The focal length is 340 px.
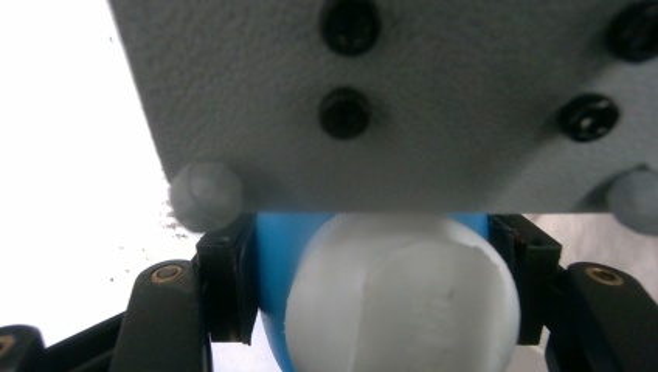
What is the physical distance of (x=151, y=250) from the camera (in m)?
0.325

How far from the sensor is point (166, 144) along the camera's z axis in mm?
48

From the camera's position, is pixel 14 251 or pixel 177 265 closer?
pixel 177 265

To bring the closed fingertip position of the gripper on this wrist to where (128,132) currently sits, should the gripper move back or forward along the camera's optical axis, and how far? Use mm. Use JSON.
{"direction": "forward", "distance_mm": 213}

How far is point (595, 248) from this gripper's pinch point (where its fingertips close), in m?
0.338

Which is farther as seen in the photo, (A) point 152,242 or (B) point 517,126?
(A) point 152,242

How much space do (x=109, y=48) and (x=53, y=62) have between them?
55 millimetres

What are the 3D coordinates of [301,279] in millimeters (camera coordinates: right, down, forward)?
(-5, 17, 61)

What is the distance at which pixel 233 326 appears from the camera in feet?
0.245

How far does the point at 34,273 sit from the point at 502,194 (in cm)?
42.0

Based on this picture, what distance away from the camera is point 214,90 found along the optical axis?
0.142 feet

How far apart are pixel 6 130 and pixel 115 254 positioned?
0.159 metres

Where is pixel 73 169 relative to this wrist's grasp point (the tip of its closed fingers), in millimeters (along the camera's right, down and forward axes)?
(-258, -24, 211)

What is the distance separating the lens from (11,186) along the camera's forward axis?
0.323 metres

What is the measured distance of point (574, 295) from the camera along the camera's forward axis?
6.5cm

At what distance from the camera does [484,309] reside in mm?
54

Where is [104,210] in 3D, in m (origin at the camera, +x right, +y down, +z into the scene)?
(-0.218, 0.023, 0.325)

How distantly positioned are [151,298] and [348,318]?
0.122 ft

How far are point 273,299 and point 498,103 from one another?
0.208 feet

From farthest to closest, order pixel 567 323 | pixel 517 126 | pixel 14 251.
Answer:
pixel 14 251
pixel 567 323
pixel 517 126

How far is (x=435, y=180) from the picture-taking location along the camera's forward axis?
0.168ft

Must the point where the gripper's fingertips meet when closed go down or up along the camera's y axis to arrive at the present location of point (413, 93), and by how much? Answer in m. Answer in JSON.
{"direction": "up", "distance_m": 0.019}

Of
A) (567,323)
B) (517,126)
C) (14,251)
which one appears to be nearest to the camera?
(517,126)

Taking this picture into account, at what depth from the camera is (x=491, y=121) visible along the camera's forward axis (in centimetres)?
4.6

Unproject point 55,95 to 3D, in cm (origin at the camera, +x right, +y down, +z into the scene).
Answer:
(-26.7, -8.9, 32.5)

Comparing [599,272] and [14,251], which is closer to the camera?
[599,272]

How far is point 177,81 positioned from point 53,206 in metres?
0.376
